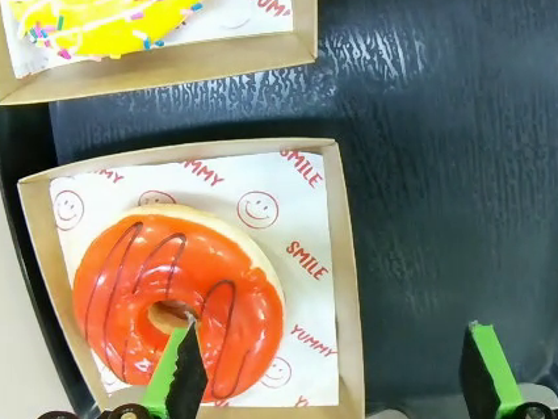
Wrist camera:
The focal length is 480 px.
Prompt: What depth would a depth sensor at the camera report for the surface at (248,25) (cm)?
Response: Maybe 17.4 centimetres.

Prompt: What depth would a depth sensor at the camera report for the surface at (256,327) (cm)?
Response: Maybe 17.0 centimetres.

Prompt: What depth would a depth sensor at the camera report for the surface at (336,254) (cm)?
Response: Maybe 18.2 centimetres.

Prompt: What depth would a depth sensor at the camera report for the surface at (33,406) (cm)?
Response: Maybe 27.5 centimetres.

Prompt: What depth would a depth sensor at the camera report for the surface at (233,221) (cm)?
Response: Maybe 18.0 centimetres.

